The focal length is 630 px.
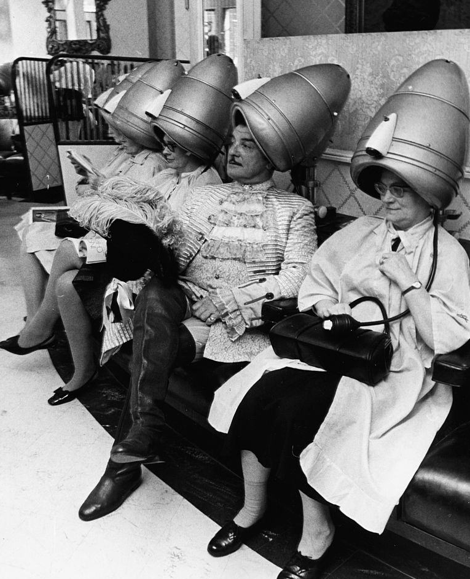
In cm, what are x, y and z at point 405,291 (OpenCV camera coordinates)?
(49, 1, 181)

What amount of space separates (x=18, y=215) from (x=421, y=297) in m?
6.26

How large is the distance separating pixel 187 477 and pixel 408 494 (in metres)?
0.99

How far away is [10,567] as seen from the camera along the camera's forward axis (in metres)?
1.89

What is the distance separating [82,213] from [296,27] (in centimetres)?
145

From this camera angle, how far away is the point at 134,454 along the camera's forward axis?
6.65 feet

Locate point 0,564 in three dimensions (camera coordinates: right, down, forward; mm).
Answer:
(-705, 827, 1897)

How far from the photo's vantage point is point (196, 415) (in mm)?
2303

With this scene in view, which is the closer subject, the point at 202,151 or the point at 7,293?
the point at 202,151

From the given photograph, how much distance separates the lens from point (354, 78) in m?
2.64

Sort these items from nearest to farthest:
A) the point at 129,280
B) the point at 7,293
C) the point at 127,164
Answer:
1. the point at 129,280
2. the point at 127,164
3. the point at 7,293

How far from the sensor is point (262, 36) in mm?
3160

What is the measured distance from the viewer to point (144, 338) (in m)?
2.14

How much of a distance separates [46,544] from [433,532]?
117 cm

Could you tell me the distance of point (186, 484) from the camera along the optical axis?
2.30m

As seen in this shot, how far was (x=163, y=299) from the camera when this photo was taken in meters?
2.21

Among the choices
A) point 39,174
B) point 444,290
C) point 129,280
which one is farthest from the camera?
point 39,174

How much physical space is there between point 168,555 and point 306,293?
94cm

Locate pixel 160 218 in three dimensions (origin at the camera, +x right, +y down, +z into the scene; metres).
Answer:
(-0.27, -0.26, 2.30)

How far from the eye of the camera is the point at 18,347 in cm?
319

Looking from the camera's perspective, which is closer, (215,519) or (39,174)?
(215,519)

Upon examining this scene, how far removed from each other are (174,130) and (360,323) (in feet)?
4.43
